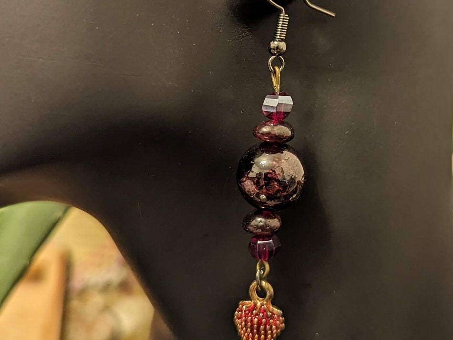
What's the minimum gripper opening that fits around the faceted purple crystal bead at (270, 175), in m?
0.011 m.

